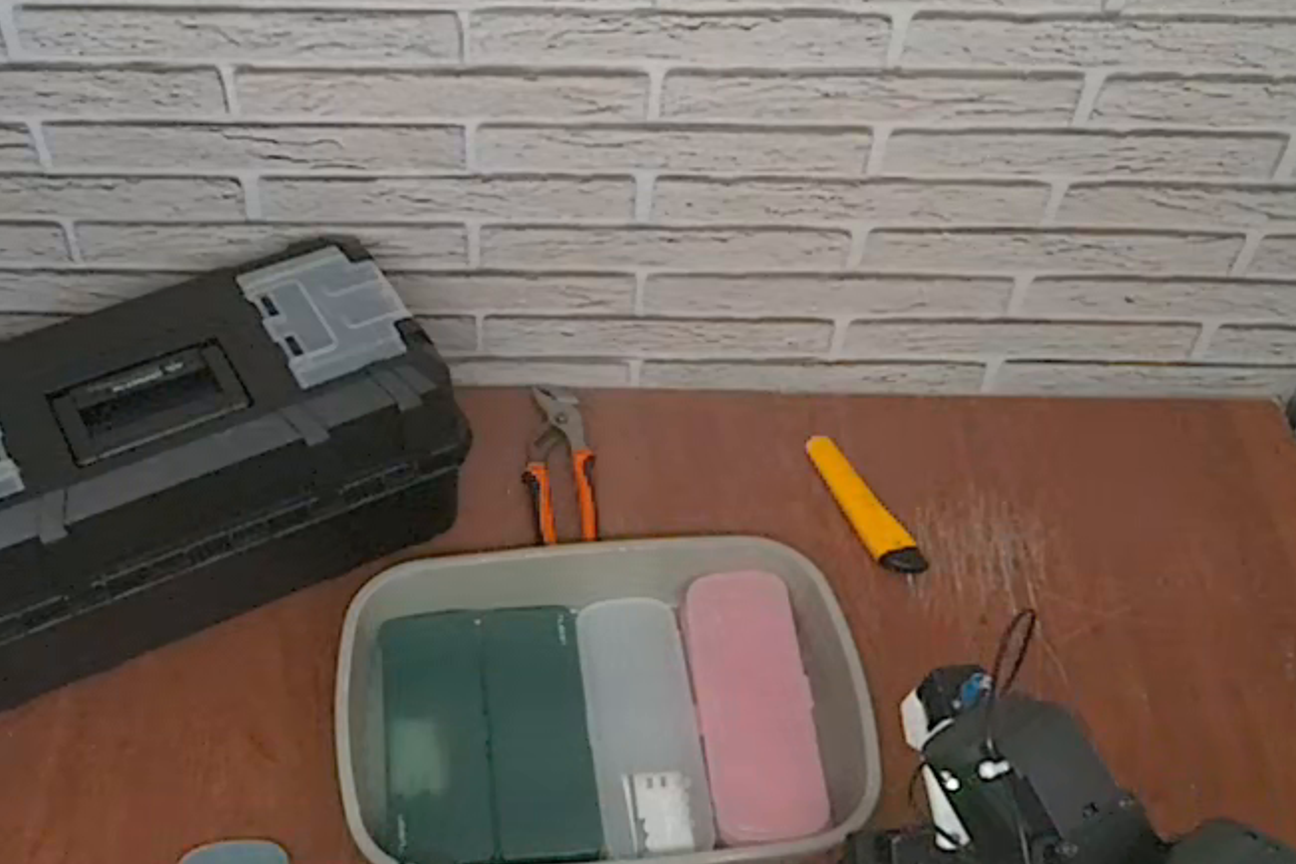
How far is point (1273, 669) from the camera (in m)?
1.069
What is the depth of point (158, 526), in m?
0.956
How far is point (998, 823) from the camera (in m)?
0.634
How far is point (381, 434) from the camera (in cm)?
100.3
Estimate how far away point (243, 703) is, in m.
1.043
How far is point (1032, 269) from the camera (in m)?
1.171
